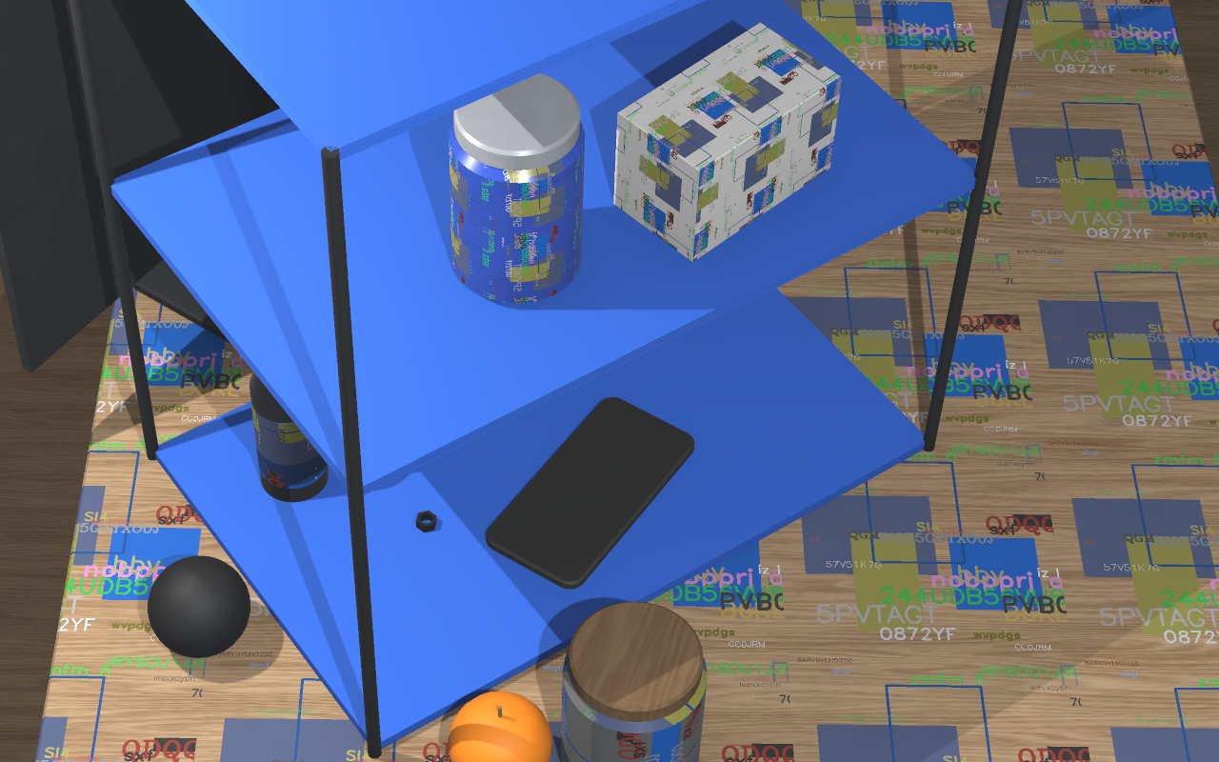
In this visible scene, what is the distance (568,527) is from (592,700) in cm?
22.5

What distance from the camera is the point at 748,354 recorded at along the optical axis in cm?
181.7

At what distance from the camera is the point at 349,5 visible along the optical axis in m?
1.27

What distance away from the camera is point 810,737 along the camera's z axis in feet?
5.27

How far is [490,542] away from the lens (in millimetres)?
1686

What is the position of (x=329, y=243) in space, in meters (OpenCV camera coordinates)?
(-0.140, -0.069, 1.239)

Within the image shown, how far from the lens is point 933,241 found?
6.276 feet

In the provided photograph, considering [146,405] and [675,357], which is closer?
[146,405]

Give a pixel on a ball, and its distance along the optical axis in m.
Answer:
(199, 607), 1.588 m

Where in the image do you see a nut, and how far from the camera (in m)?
(426, 516), 1.704 m

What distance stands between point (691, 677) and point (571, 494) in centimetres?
25.1

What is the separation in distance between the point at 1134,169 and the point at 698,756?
0.68 meters

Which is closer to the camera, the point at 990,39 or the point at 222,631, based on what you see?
the point at 222,631

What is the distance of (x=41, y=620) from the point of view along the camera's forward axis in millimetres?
2557

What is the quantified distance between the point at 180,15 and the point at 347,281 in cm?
43.8

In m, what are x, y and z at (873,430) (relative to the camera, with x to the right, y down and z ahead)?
(0.189, 0.035, 1.772)

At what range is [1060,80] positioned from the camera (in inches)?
80.40

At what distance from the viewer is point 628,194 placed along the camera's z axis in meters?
1.53

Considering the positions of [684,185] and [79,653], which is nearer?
[684,185]
